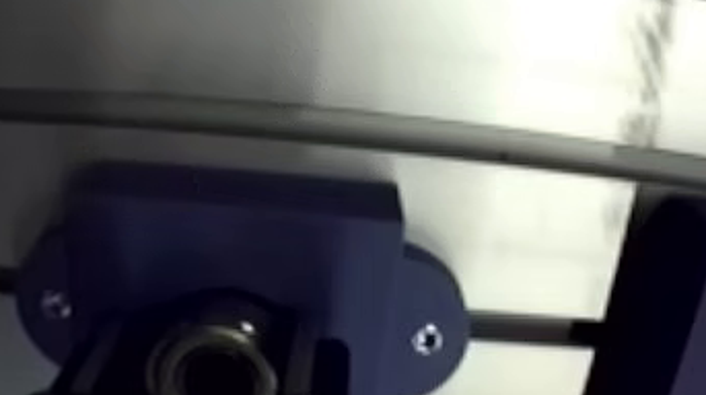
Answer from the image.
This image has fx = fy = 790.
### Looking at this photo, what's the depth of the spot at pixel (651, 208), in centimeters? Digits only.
19.6

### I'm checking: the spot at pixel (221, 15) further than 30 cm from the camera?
no

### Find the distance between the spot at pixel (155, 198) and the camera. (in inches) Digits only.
6.7

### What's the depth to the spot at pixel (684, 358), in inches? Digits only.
6.9

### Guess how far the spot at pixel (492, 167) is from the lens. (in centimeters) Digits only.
19.2

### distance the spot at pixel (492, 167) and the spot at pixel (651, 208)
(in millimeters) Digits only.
45

